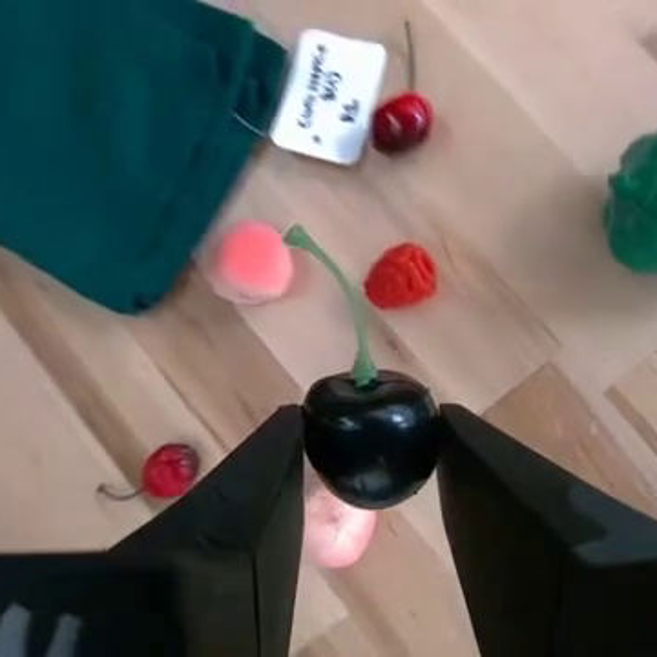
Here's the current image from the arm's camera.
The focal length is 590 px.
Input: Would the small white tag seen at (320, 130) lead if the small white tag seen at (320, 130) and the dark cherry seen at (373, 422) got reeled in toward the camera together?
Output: no
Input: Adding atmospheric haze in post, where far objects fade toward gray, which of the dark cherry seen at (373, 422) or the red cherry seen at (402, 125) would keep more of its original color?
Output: the dark cherry
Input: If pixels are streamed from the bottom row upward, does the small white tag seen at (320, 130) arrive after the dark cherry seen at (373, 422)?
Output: yes
